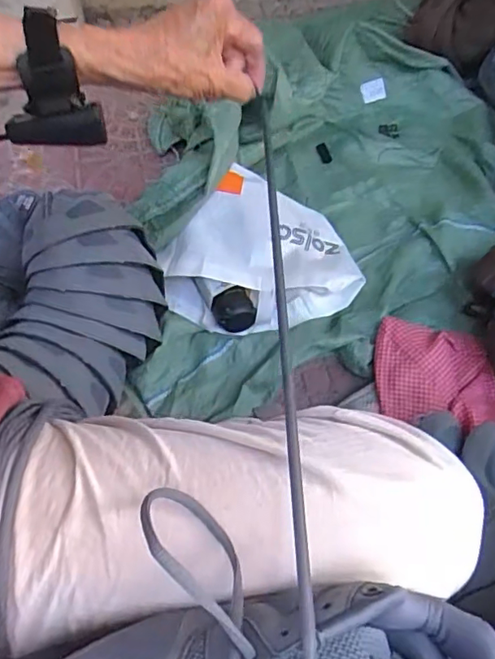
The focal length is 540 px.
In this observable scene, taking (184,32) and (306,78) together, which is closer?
(184,32)

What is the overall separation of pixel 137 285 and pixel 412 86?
78.7cm

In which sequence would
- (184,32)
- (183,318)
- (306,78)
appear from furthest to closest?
(306,78) > (183,318) > (184,32)

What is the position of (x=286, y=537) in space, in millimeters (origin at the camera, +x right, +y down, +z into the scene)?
(20, 105, 277)

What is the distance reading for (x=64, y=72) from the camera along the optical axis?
362 mm

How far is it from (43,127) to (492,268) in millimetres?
649

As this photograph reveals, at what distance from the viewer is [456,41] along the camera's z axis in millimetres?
1236

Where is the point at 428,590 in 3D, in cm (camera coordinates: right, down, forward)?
(9.5, 13.7, 28.9)

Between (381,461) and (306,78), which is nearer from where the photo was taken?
(381,461)

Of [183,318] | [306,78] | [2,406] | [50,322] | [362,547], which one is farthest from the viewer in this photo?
[306,78]

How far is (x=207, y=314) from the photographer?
817 mm

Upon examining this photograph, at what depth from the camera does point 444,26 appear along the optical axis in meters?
1.20

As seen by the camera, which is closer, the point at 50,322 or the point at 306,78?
the point at 50,322

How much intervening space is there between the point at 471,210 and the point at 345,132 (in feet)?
0.92

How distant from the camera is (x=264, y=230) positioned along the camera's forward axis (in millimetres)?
834

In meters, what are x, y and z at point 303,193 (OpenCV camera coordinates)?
(0.104, -0.252, 0.998)

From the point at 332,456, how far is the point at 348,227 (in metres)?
0.71

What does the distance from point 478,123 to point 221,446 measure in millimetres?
1057

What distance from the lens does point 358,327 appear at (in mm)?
806

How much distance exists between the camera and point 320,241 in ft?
2.86

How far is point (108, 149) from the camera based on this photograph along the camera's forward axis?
1029 mm

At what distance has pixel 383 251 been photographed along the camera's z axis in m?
0.93

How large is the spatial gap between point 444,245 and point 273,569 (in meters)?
0.76
